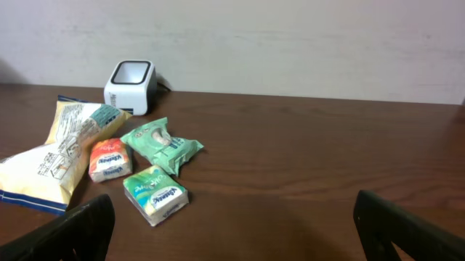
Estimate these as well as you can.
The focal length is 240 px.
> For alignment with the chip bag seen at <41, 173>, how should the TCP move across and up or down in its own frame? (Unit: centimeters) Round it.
Left by 23 centimeters, down by 9 centimeters
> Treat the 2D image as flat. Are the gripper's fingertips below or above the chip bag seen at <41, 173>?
Below
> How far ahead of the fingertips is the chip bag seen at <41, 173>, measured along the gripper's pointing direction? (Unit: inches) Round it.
6 inches
